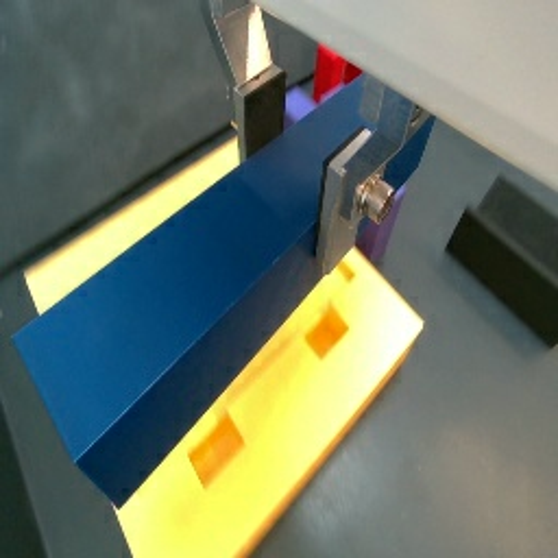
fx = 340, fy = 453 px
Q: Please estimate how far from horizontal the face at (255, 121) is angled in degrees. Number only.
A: 83
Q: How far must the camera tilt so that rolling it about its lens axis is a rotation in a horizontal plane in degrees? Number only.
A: 36
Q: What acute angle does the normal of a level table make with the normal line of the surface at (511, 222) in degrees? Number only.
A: 52
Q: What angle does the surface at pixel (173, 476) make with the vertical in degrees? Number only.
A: 88
